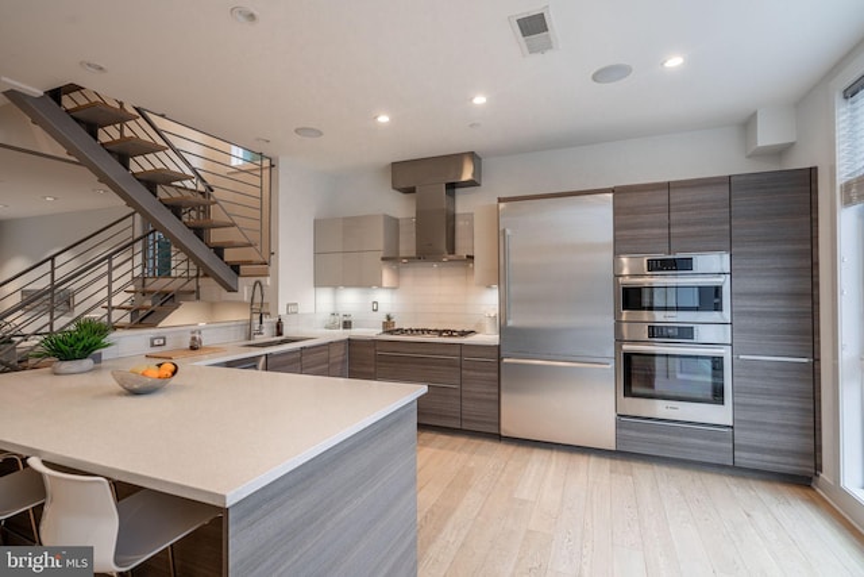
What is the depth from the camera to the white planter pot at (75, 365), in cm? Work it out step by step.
Edge pixels: (51, 368), (94, 364)
True size across the view ≈ 23.4 cm
Size in the image = √((94 − 51)² + (368 − 364)²) = 43 px
Focal length ≈ 400 px
Distance = focal length × true size / size in the image = 400 × 23.4 / 43 = 217.7 cm
